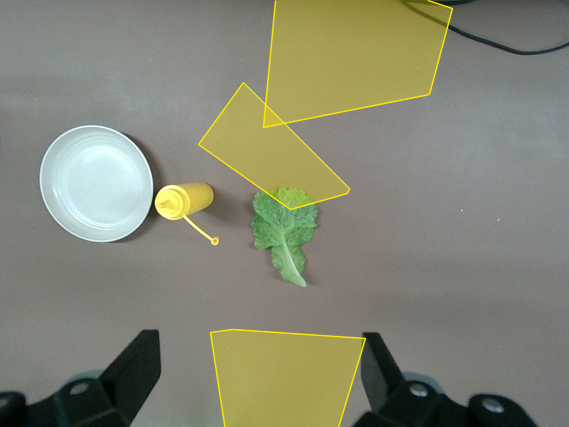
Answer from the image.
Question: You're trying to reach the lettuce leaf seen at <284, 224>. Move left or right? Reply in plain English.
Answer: To grasp the lettuce leaf seen at <284, 224>, the jaws have to slide right.

